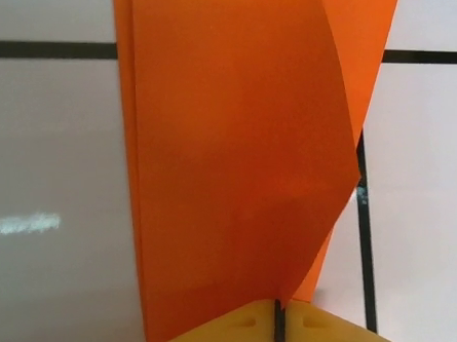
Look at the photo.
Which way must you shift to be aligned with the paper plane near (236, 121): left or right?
left
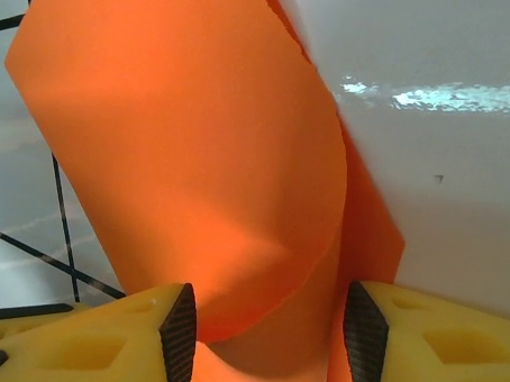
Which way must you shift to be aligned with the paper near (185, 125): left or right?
left
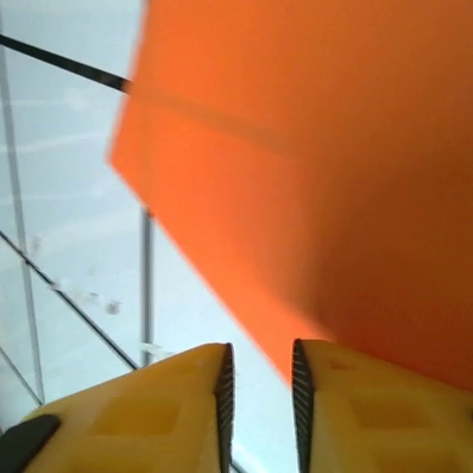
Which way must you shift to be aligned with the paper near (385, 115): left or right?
right
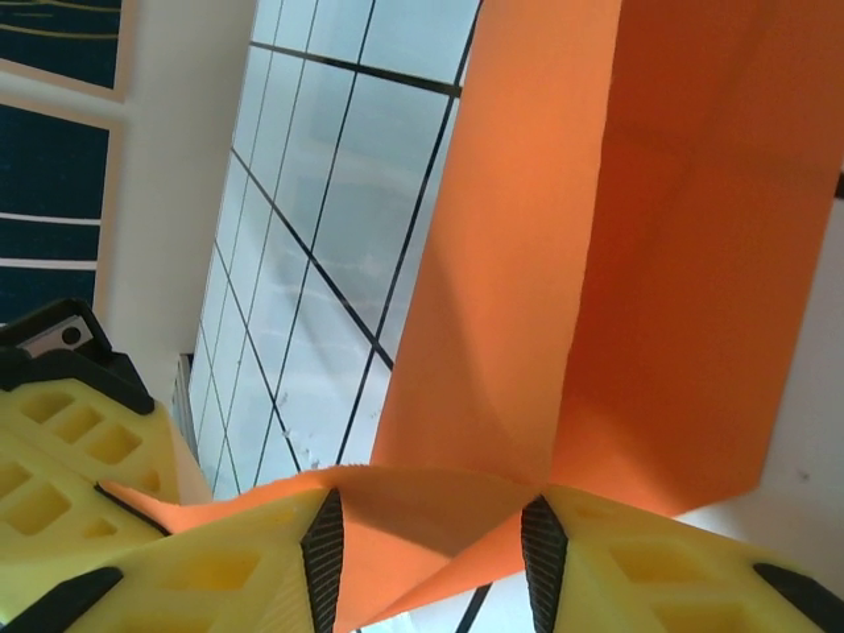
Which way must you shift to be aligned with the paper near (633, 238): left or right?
right
